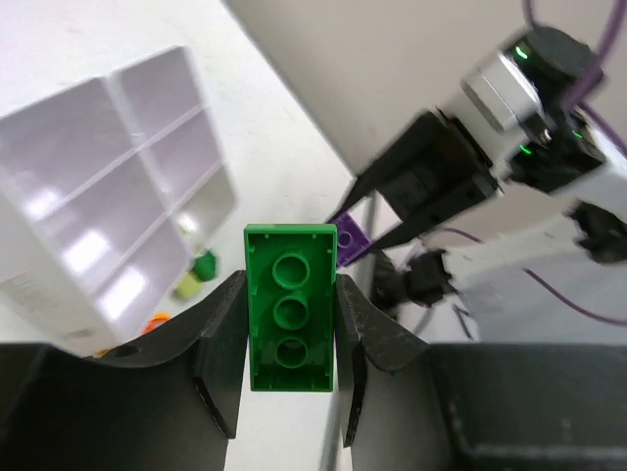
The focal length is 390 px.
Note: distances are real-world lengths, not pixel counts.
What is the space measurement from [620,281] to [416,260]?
79.7 centimetres

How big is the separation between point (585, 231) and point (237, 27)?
63.1cm

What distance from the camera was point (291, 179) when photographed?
0.635m

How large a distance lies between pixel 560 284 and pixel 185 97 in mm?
1178

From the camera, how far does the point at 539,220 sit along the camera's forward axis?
91.1cm

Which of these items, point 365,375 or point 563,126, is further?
point 563,126

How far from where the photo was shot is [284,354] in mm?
144

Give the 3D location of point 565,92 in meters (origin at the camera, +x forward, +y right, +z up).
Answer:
(0.278, 0.190, 0.107)

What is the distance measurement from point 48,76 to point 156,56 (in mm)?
147

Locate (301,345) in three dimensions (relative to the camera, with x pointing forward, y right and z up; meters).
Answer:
(0.145, -0.002, -0.040)

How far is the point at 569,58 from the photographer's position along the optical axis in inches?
10.85

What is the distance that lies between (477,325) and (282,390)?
4.036 feet

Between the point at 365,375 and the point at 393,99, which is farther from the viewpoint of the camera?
the point at 393,99

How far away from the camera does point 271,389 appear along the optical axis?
14.5 cm

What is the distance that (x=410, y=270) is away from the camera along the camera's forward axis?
0.692m

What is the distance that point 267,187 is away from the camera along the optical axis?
1.894 feet

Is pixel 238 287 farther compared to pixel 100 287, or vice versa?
pixel 100 287

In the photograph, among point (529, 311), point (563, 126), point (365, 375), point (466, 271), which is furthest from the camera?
point (529, 311)

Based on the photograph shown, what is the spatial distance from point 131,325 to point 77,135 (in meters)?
0.146

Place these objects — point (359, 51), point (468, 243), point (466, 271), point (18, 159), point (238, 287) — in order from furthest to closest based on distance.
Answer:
point (468, 243), point (359, 51), point (466, 271), point (18, 159), point (238, 287)

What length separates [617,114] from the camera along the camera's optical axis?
70.3cm

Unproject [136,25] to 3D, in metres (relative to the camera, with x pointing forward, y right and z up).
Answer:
(0.472, -0.211, 0.266)

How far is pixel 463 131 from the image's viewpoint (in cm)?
27.6
